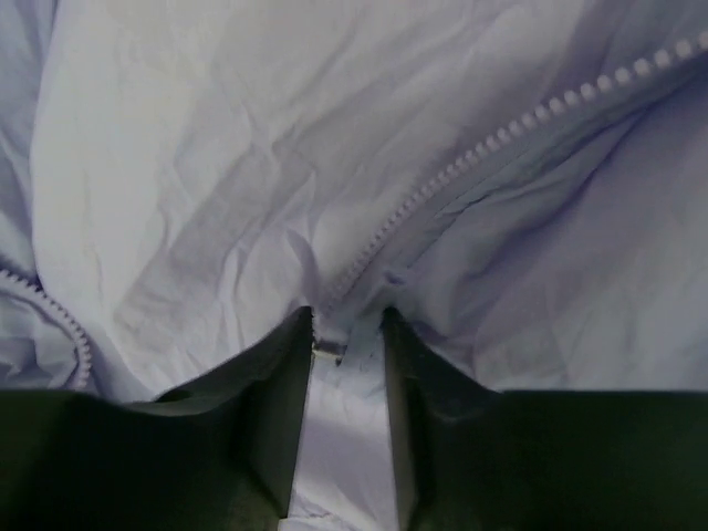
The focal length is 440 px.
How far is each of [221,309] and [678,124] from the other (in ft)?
0.450

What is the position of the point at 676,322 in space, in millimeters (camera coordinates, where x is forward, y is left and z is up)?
(117, -85, -16)

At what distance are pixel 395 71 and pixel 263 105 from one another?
0.033 m

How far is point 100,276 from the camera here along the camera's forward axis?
0.444 feet

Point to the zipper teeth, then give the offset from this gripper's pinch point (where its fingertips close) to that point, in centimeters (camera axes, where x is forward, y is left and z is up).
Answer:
[487,144], offset (-3.8, -3.7, 4.9)

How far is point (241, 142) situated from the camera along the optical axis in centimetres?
11.2

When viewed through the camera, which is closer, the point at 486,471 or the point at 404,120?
the point at 486,471

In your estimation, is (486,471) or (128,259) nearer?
(486,471)

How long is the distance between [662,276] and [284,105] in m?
0.106

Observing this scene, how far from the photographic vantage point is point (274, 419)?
95mm

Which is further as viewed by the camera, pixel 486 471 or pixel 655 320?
pixel 655 320

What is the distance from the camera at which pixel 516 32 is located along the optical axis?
0.098 meters

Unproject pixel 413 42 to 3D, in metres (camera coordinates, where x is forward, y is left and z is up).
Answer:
(0.099, -0.011, 0.051)

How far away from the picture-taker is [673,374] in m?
0.125

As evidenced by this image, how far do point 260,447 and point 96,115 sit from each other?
0.098 m

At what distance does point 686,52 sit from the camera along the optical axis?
0.310ft

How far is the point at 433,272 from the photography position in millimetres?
130

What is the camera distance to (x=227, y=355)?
148mm
